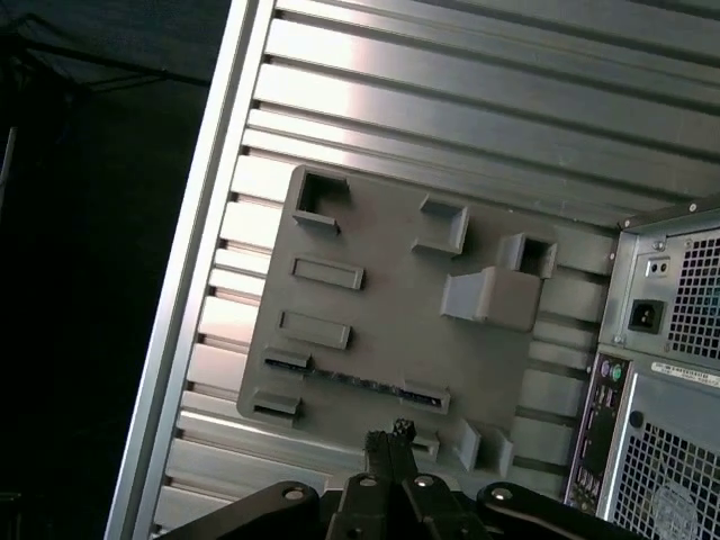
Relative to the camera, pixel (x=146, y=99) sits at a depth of 119 cm.
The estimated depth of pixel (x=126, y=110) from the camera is 119 cm.
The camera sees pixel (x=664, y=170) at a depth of 36 cm.
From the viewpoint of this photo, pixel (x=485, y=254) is 36 cm away.
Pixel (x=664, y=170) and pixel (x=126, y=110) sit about 126 cm from each other.
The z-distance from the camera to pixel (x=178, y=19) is 120 cm.
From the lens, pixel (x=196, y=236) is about 37 cm away.
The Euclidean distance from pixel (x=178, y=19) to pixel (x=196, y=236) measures 112 cm.
